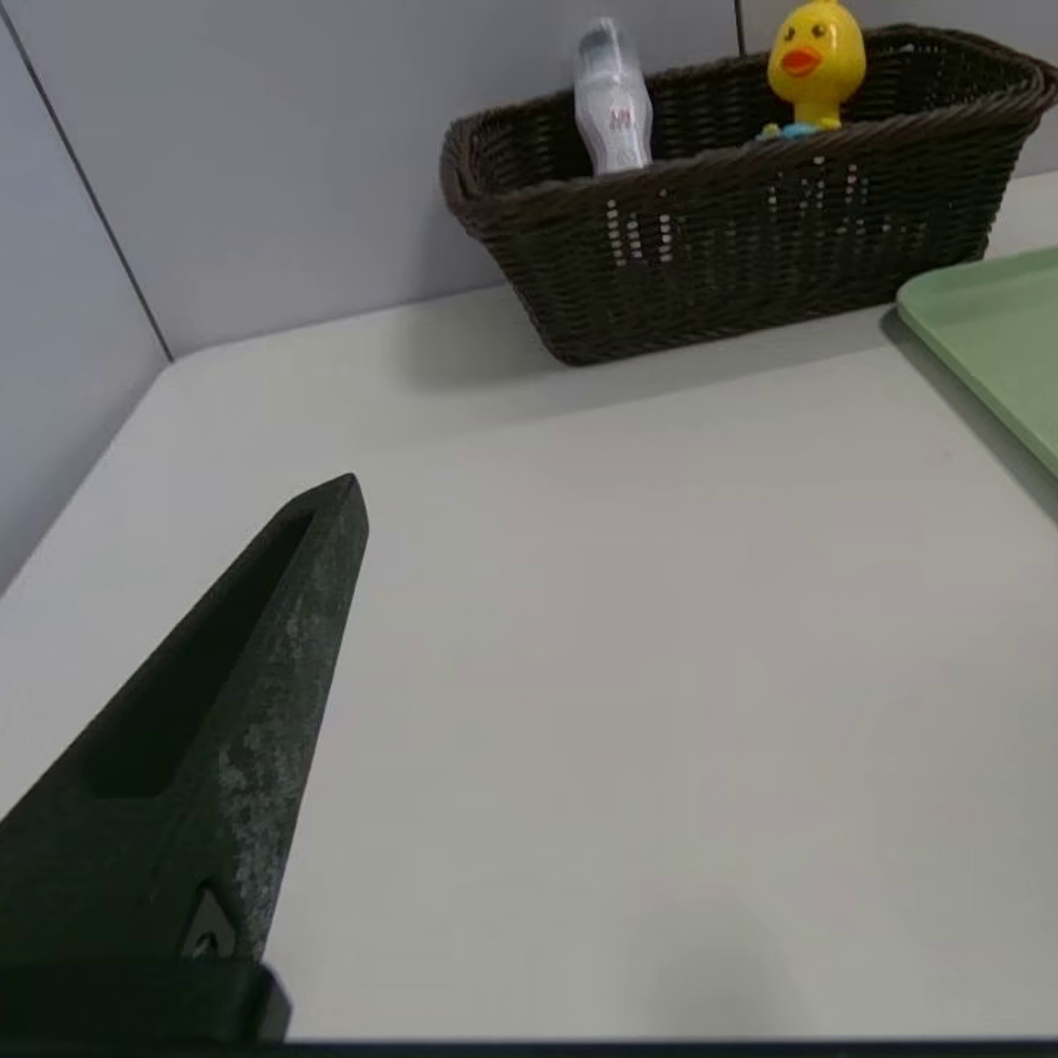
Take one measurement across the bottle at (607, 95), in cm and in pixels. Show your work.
Physical size ≈ 4.0 cm
Endpoints: (575, 100), (646, 90)
Size in the image = √((646 − 575)² + (100 − 90)²) = 72 px
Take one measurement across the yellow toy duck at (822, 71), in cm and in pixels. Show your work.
Physical size ≈ 5.2 cm
Endpoints: (769, 66), (863, 76)
Size in the image = √((863 − 769)² + (76 − 66)²) = 95 px
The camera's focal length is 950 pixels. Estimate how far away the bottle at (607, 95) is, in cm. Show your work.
Distance = focal length × physical size ÷ size in the image = 950 × 4.0 ÷ 72 = 52.8 cm
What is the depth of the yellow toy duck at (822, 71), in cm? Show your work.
Distance = focal length × physical size ÷ size in the image = 950 × 5.2 ÷ 95 = 52.0 cm
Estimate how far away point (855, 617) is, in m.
0.301
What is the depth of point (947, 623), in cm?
29.1
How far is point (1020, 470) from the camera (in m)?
0.351
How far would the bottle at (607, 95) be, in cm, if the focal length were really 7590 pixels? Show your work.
Distance = focal length × physical size ÷ size in the image = 7590 × 4.0 ÷ 72 = 421.7 cm
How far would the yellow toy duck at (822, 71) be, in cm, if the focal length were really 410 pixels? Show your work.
Distance = focal length × physical size ÷ size in the image = 410 × 5.2 ÷ 95 = 22.4 cm
